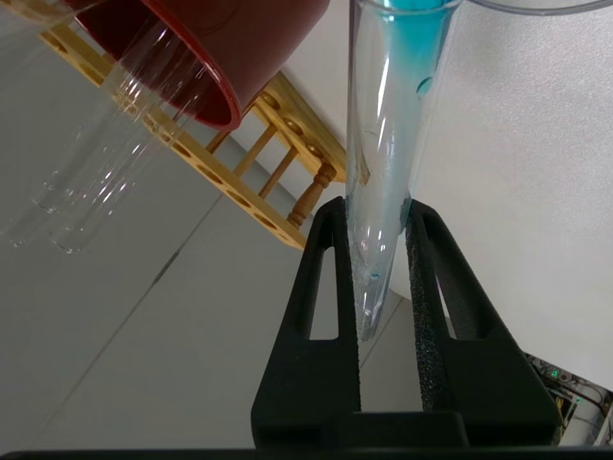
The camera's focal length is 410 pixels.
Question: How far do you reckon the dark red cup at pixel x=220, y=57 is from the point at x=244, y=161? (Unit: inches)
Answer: 8.9

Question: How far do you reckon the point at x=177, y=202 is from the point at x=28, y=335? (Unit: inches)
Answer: 8.2

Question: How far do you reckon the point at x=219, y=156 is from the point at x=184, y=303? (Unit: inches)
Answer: 7.7

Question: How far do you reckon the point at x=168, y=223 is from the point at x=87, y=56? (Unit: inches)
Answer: 11.9

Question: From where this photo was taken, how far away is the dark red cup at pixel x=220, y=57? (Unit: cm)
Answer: 12.7

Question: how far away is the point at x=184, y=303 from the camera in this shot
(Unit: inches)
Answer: 21.8

